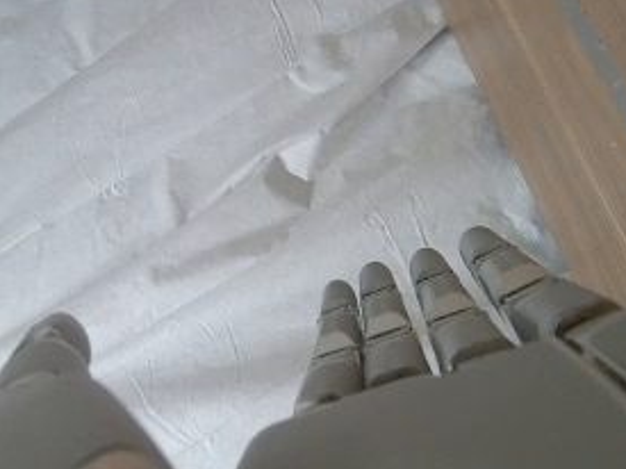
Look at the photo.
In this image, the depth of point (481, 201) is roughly 62.0 centimeters.
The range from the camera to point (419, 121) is 63.9 centimeters.
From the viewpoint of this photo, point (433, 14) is 65.2 centimeters away.
